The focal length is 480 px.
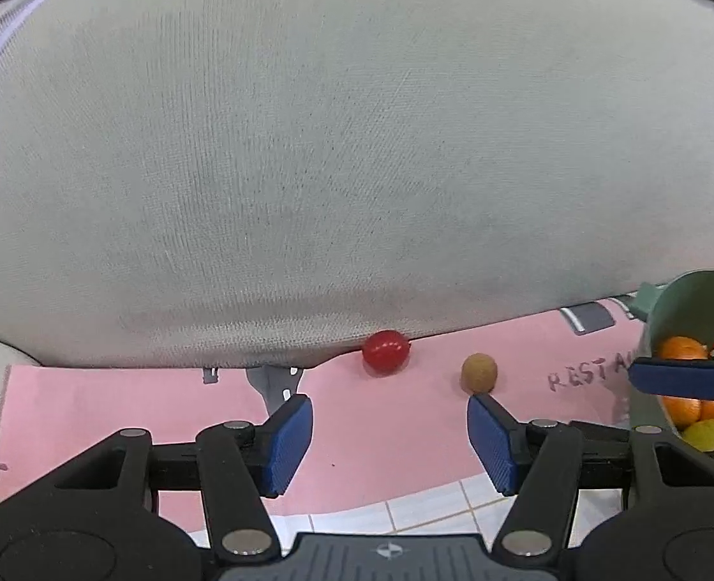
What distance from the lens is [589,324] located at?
1.189ft

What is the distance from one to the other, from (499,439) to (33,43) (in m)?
0.350

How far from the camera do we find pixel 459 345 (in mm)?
359

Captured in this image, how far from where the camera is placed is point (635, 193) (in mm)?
349

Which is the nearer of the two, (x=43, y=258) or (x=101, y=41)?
(x=101, y=41)

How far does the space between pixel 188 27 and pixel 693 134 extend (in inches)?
16.58

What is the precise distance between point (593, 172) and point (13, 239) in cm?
43.8

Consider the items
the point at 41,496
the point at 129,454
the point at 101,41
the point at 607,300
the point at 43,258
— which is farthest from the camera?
the point at 607,300

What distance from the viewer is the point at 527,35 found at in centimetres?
28.8

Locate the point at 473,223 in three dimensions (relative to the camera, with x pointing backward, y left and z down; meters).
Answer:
(-0.332, -0.083, -0.048)

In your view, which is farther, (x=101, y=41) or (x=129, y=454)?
(x=101, y=41)

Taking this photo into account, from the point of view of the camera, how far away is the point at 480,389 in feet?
1.040

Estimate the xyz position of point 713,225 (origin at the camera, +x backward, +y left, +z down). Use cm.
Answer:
(-38.7, -36.4, -6.7)

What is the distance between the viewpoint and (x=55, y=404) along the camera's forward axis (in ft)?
0.969

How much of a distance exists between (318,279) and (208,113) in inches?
5.27

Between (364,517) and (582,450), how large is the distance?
0.671 ft

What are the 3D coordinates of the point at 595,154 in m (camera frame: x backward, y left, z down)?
(-0.328, -0.184, -0.106)

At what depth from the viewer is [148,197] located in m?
0.284

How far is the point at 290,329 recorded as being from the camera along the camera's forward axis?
34.3cm

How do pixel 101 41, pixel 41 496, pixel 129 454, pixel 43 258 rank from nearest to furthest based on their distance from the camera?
1. pixel 41 496
2. pixel 129 454
3. pixel 101 41
4. pixel 43 258

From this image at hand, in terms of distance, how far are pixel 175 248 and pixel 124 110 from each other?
0.317 ft

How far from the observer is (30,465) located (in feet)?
0.826
